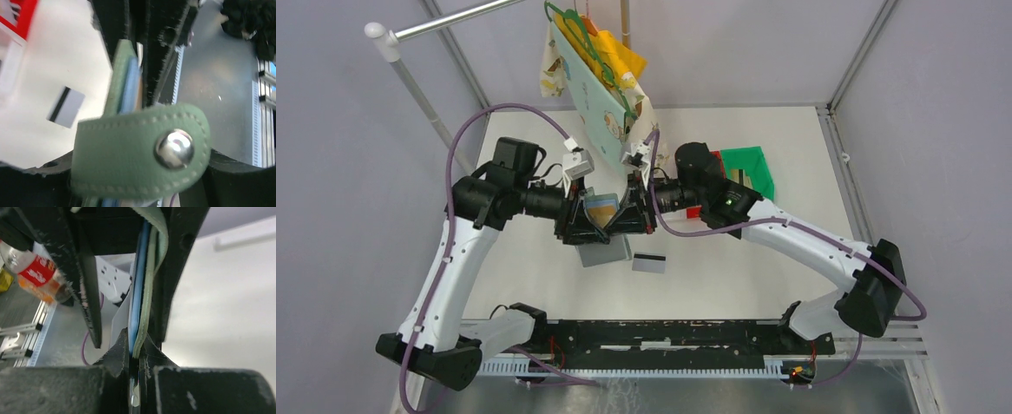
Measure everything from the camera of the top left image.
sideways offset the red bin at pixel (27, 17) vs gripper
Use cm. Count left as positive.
24.7
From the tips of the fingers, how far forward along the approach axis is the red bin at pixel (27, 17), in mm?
312
